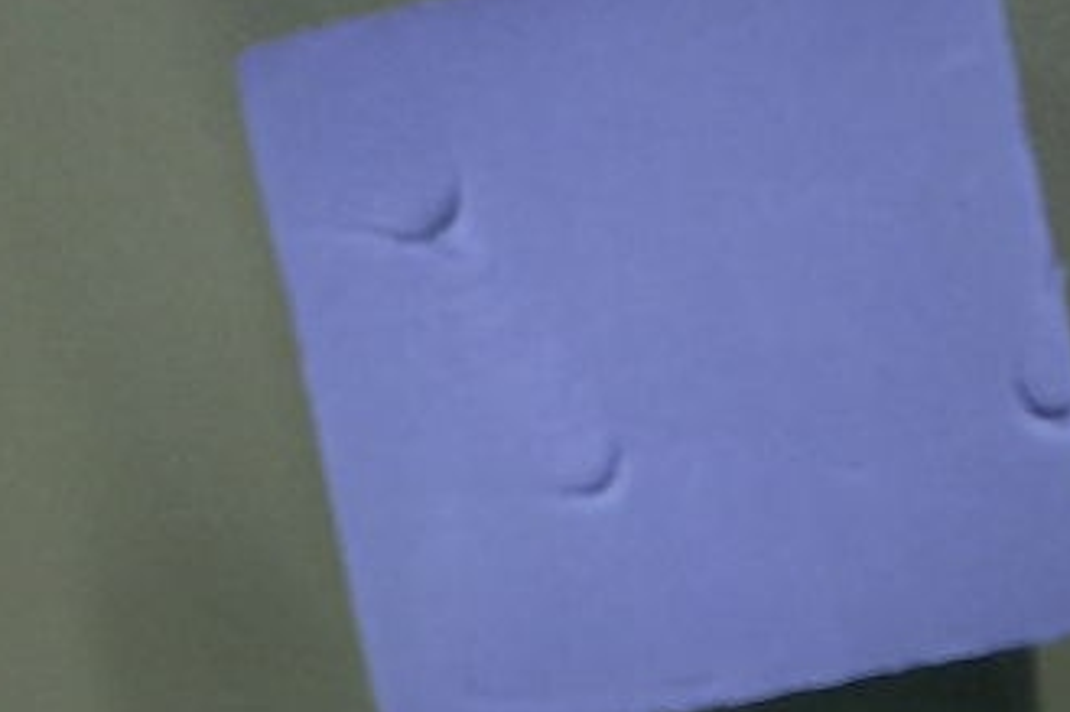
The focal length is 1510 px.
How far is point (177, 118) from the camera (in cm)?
18.3
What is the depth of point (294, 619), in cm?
18.6
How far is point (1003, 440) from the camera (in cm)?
11.7
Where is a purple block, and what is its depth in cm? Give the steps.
Pixel: (674, 277)
Opposite edges: (314, 405), (1049, 248)
Size in the image = √((1049 − 314)² + (405 − 248)²) = 752 px
Real size ≈ 5.9 cm
Distance = focal length × real size ÷ size in the image = 1510 × 5.9 ÷ 752 = 11.8 cm
